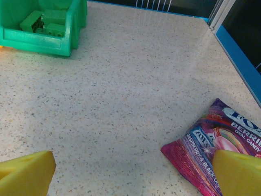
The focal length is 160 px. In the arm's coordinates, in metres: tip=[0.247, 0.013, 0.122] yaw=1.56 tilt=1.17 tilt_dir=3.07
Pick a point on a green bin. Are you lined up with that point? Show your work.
Green bin: pixel (45, 41)
Going straight down, the gripper lands at: (118, 195)
Gap right in the picture ≈ -0.138 m
Gap up in the picture ≈ 0.214 m
Picture right, in the arm's axes = (cos(yaw), sin(yaw)) = (cos(1.56), sin(1.56)) = (0.011, 1.000)
Picture up, in the arm's axes = (-sin(yaw), cos(yaw)) = (-1.000, 0.011)
Move = gap right · picture right + gap up · picture up = -0.138 · (0.011, 1.000) + 0.214 · (-1.000, 0.011) = (-0.216, -0.136) m
Target = tip + move = (0.247, 0.013) + (-0.216, -0.136) = (0.031, -0.123) m
Length of the move = √((-0.216)² + (-0.136)²) = 0.255 m
Lined up (within 0.02 m)? 0.255 ≥ 0.02, so no
